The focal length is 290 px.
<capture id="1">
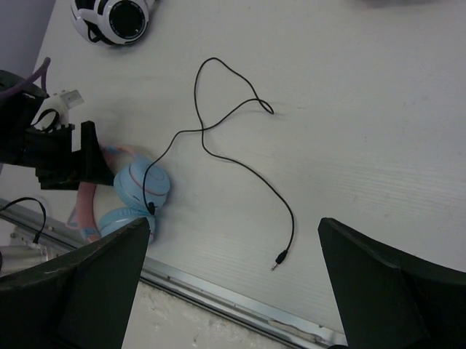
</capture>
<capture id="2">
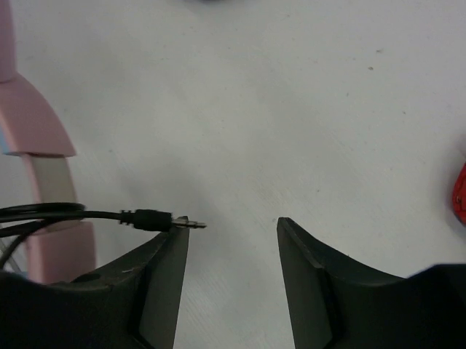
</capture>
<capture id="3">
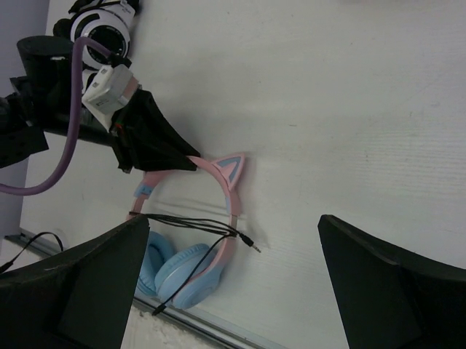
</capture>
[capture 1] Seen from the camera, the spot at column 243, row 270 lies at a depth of 39.1 centimeters.
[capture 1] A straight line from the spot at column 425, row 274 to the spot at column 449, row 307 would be 1.3 centimeters long.
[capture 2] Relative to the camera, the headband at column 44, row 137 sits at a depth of 10.9 centimeters.
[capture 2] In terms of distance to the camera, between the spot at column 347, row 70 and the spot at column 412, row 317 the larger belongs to the spot at column 347, row 70.
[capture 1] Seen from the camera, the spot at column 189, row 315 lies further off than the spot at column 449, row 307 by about 34.6 centimeters.
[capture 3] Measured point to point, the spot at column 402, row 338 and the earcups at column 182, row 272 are 29.8 centimeters apart.
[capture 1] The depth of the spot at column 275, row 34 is 43.8 centimeters.
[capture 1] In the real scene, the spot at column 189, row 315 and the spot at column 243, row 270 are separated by 10.5 centimeters, point to point.
